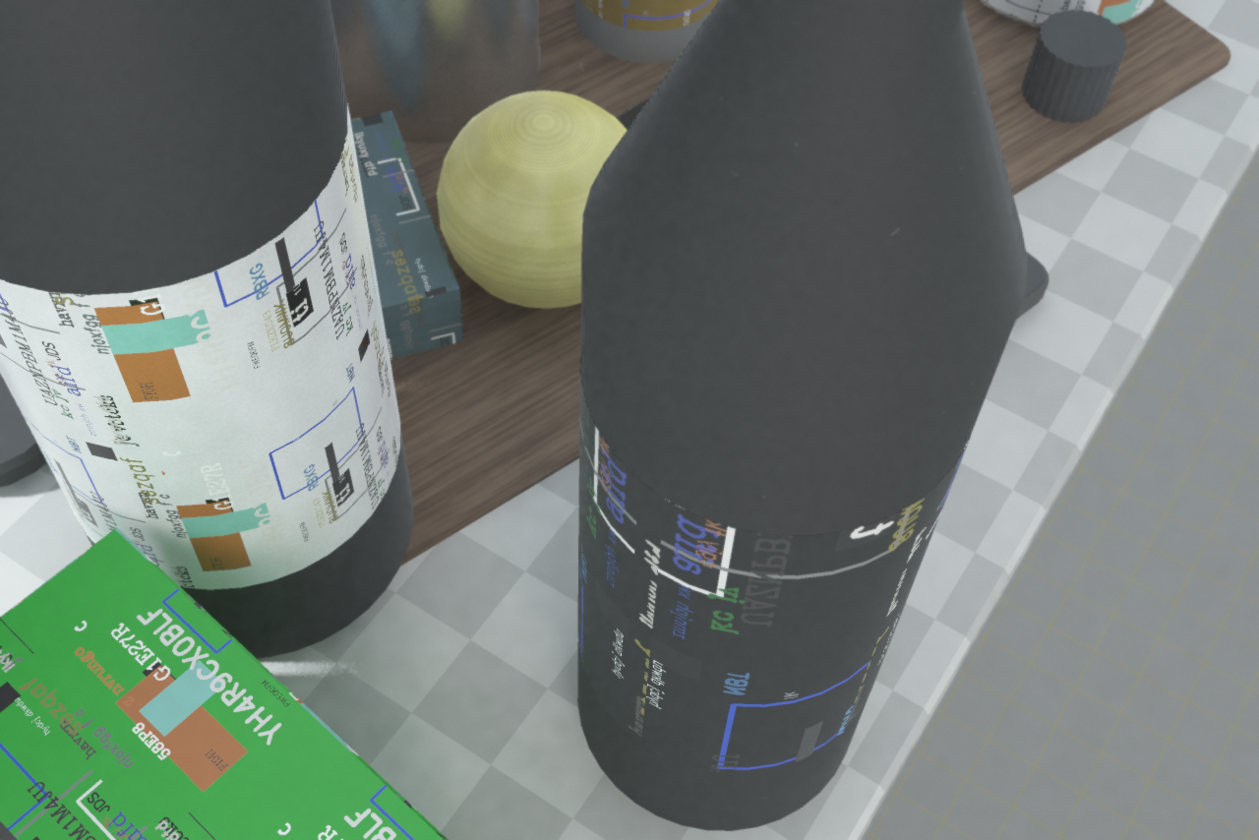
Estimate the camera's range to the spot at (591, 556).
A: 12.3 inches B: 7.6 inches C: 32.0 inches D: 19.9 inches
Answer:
A: 12.3 inches
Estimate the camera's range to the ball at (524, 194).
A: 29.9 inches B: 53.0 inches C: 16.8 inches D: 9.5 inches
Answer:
C: 16.8 inches
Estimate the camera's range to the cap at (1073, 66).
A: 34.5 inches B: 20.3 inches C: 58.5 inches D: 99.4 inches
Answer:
B: 20.3 inches
